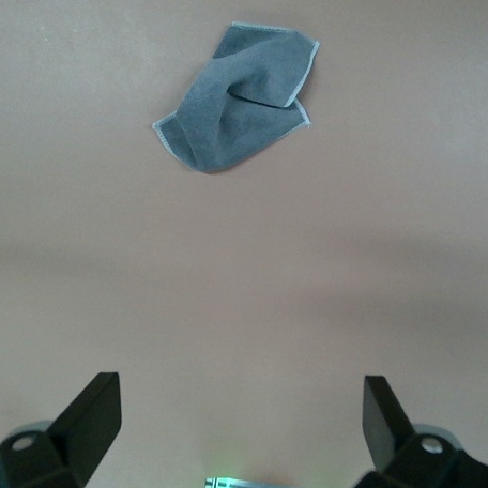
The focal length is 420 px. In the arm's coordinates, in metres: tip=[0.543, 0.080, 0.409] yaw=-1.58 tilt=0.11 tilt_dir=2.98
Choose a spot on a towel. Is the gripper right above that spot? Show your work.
Towel: pixel (241, 107)
Going straight down, the gripper lands at: (267, 210)
Offset right in the image ~ -0.031 m
Offset up in the image ~ 0.134 m
Image right, in the arm's axes = (cos(yaw), sin(yaw)) = (cos(-1.58), sin(-1.58)) = (-0.009, -1.000)
Image up, in the arm's axes = (-sin(yaw), cos(yaw)) = (1.000, -0.009)
Move = offset right * image right + offset up * image up = -0.031 * (-0.009, -1.000) + 0.134 * (1.000, -0.009) = (0.134, 0.030) m
Goal = tip + move = (0.543, 0.080) + (0.134, 0.030) = (0.677, 0.110) m
Distance to move = sqrt(0.134**2 + 0.030**2) = 0.137 m
Lined up (within 0.02 m)? 0.137 >= 0.02, so no
